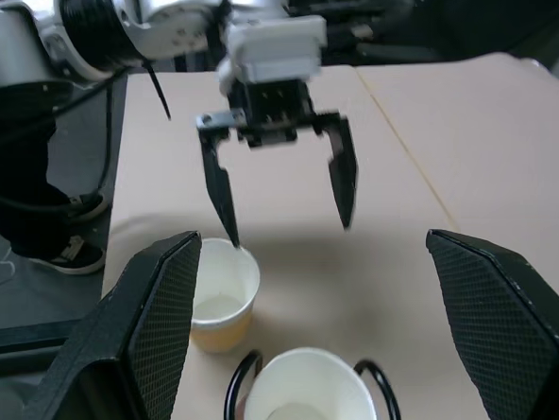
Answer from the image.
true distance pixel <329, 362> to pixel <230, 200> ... 12.0cm
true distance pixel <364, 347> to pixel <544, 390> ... 29.6cm
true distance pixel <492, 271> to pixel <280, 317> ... 29.6cm
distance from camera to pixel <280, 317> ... 35.5cm
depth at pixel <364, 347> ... 33.9cm
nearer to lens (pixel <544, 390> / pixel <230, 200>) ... pixel <544, 390>
